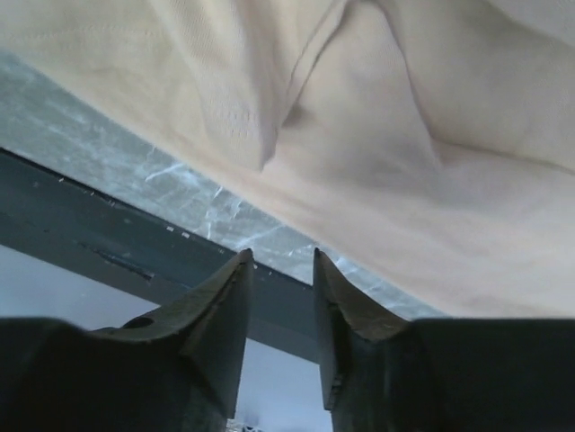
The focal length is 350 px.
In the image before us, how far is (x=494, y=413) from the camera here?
0.094 ft

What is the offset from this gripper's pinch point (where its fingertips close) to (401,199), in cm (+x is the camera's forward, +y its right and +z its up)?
(3.5, 6.1, 2.6)

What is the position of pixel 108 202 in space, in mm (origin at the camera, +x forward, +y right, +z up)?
(233, -124, 8)

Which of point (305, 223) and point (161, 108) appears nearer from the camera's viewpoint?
point (161, 108)

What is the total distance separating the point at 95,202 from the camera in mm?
234

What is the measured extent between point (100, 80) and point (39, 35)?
0.03m

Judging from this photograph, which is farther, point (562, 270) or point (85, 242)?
point (85, 242)

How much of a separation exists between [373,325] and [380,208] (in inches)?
4.91

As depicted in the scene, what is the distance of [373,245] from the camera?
21.4 centimetres

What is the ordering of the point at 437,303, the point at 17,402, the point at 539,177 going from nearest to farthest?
the point at 17,402 → the point at 539,177 → the point at 437,303

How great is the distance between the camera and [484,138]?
151 mm

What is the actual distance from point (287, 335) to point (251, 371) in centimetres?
13.0

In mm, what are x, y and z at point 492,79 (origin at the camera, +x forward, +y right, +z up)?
(132, 75, 51)

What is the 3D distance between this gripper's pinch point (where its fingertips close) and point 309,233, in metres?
0.07

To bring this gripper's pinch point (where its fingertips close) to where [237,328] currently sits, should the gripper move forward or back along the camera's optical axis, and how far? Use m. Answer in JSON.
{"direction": "back", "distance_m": 0.030}

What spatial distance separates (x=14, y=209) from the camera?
253mm

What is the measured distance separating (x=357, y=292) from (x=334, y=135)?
81mm

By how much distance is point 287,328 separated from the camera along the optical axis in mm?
317

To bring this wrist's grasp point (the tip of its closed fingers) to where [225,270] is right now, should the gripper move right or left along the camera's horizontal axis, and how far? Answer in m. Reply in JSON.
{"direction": "left", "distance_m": 0.018}

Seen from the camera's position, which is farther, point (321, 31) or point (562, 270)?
point (562, 270)

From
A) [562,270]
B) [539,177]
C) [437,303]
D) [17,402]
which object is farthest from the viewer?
[437,303]

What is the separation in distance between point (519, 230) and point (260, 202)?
0.464ft

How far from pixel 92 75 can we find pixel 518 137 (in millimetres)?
189

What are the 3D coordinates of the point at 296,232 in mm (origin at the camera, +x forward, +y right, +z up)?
(221, 1, -11)

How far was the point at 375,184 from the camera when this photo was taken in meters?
0.18

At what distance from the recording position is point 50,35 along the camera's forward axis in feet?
0.50

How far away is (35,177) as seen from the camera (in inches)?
8.92
